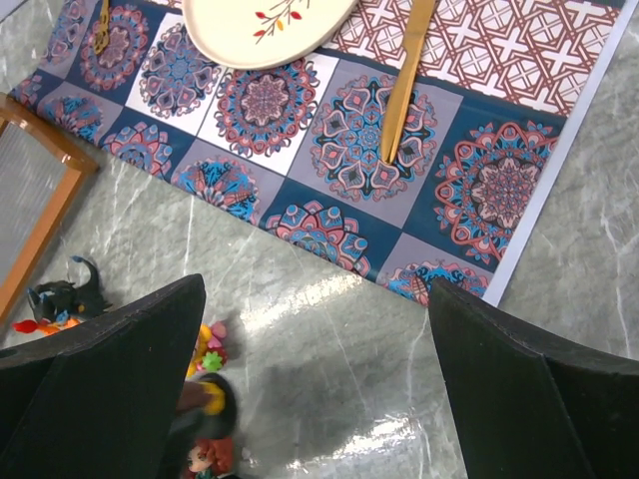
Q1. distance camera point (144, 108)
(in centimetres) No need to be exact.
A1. 43 cm.

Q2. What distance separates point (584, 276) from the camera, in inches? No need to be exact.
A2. 10 in.

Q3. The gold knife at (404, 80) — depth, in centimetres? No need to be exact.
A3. 32 cm.

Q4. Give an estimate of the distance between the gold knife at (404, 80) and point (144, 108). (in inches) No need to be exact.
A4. 11 in.

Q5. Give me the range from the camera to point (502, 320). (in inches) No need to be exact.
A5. 4 in.

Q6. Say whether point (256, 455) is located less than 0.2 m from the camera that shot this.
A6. No.

